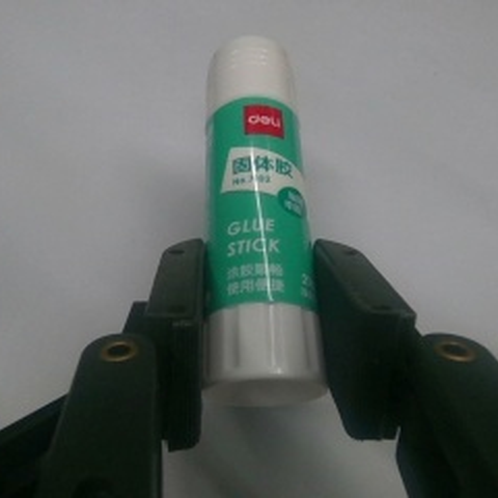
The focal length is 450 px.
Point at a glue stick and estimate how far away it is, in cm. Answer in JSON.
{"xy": [262, 362], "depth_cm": 7.1}
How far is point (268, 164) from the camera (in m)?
0.088
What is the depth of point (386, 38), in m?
0.228
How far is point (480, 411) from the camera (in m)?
0.053
